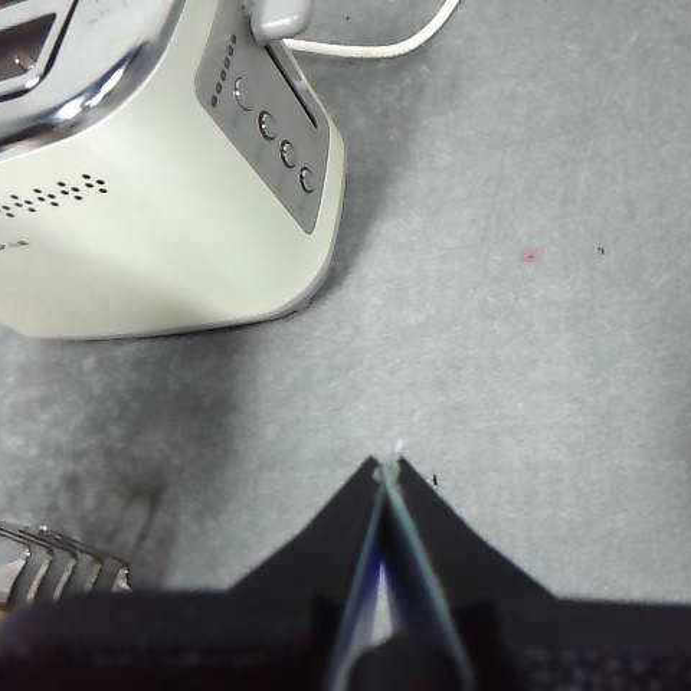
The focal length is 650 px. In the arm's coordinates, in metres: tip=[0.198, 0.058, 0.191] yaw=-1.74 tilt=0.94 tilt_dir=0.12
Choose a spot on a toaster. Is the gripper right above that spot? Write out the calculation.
Toaster: at (113, 216)
Where the gripper would land: (542, 599)
Gap right in the picture ≈ -0.152 m
Gap up in the picture ≈ 0.147 m
Picture right, in the arm's axes = (cos(yaw), sin(yaw)) = (cos(-1.74), sin(-1.74)) = (-0.168, -0.986)
Picture up, in the arm's axes = (-sin(yaw), cos(yaw)) = (0.986, -0.168)
Move = gap right × picture right + gap up × picture up = -0.152 × (-0.168, -0.986) + 0.147 × (0.986, -0.168) = (0.170, 0.125) m
New position = tip + move = (0.198, 0.058) + (0.170, 0.125) = (0.368, 0.183) m
Length of the move = √(0.170² + 0.125²) = 0.211 m
Lined up (within 0.02 m)? 0.211 ≥ 0.02, so no
